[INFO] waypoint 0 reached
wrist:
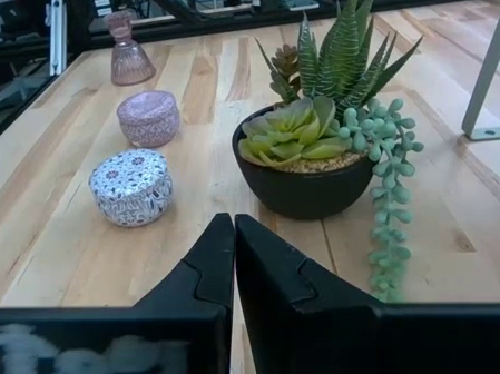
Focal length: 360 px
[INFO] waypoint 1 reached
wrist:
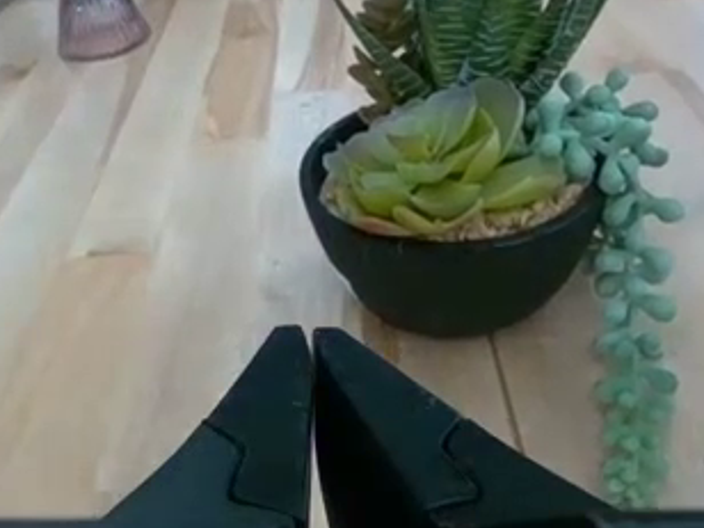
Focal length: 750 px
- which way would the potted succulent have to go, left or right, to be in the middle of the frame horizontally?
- left
